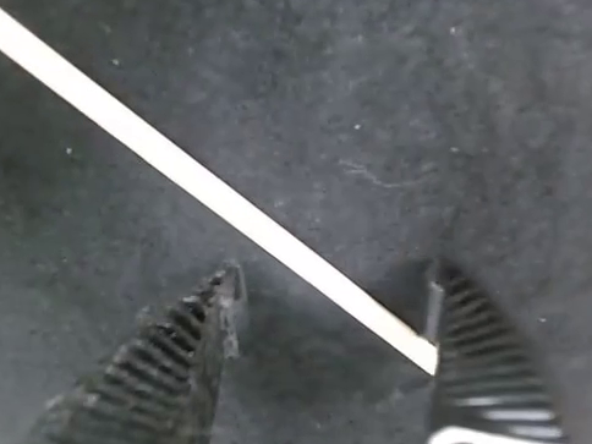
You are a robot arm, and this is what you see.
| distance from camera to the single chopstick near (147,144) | 0.111 m |
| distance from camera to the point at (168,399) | 0.091 m |
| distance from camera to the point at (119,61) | 0.103 m |
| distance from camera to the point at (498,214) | 0.114 m |
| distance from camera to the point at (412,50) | 0.098 m |
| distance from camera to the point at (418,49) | 0.098 m |
